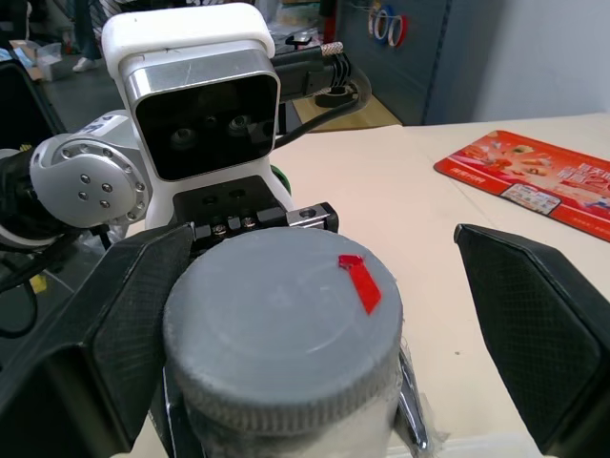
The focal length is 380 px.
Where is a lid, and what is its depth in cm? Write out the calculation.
Location: (276, 347)
Endpoints: (164, 331), (400, 331)
Span in pixels = 400 - 164 = 236 px
Physical span ≈ 4.5 cm
Depth = focal length × physical span / span in pixels = 380 × 4.5 / 236 = 7.2 cm
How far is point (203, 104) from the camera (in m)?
0.107
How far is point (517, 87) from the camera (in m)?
0.922
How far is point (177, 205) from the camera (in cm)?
14.2
